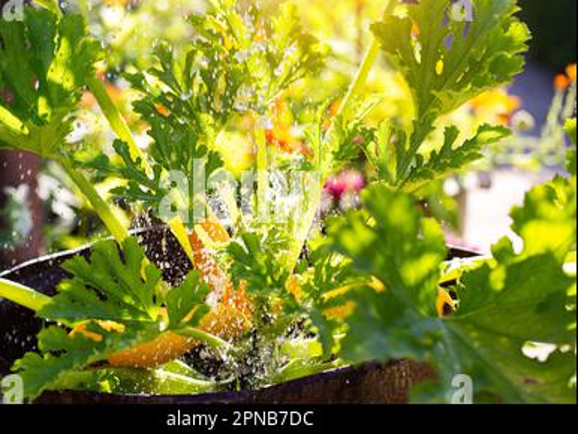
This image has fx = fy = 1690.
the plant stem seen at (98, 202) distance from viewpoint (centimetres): 195
